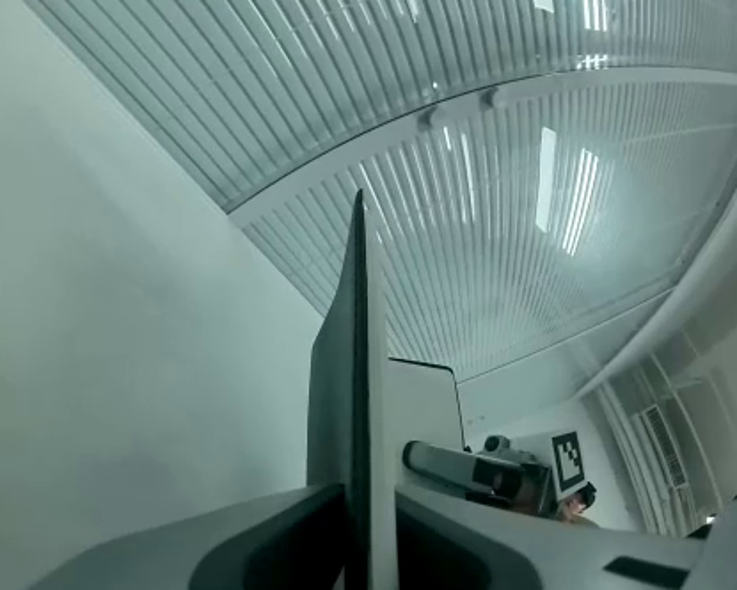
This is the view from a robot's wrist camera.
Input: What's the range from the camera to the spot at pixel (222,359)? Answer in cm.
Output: approximately 25.5 cm
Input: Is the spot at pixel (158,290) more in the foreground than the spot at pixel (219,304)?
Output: yes
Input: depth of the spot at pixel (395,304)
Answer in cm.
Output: approximately 73.0 cm
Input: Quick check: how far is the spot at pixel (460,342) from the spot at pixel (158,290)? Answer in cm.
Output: approximately 101.4 cm
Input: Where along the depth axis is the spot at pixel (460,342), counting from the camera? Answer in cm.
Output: approximately 103.4 cm
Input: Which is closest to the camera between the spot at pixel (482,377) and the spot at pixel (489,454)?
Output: the spot at pixel (489,454)
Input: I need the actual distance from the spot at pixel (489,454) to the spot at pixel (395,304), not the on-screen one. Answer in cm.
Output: approximately 51.8 cm
